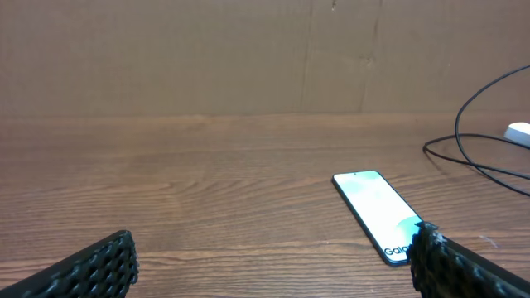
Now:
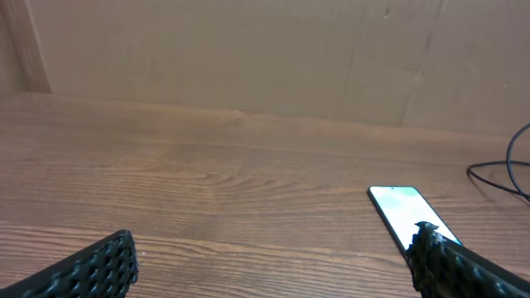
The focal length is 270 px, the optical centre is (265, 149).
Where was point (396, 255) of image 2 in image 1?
[362, 237]
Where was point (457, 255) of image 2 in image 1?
on the gripper
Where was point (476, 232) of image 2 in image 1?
[434, 204]
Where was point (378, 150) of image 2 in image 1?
[341, 138]
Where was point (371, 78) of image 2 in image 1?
[327, 69]
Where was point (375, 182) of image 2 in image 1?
[338, 170]
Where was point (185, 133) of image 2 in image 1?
[146, 144]
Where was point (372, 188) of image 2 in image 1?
[336, 176]
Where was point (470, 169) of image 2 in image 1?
[426, 146]
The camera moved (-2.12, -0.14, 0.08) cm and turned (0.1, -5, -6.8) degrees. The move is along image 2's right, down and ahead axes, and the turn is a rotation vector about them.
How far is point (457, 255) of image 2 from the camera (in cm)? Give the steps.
Same point in image 1: it moves with the camera, so can't triangulate
Depth ≈ 7.5 cm
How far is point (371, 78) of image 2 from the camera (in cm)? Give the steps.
Same point in image 1: (327, 69)
Lens distortion: small
Without the rotation = (327, 69) rotated by (-0.1, 5, 6.8) degrees = (362, 77)
Shift in x = 362 - 371 = -9 px, too small to triangulate
Depth ≈ 57.6 cm
